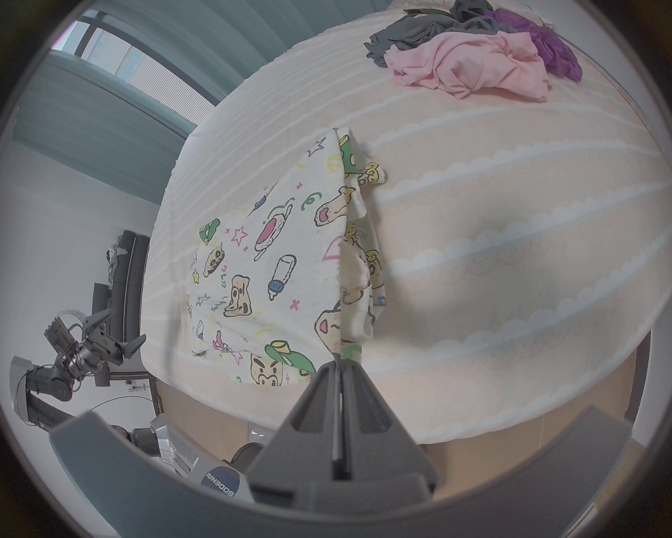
Q1. Please tell me the depth of pixel (440, 394) as seen from the camera. (in millimetres) Format: JSON
A1. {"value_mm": 115}

Q2. Please tell me the depth of pixel (277, 230) as seen from the camera. (in millimetres) Format: JSON
A2. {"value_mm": 154}

Q3. Please tell me the depth of pixel (179, 311) as seen from the camera. (in millimetres) Format: JSON
A3. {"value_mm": 314}

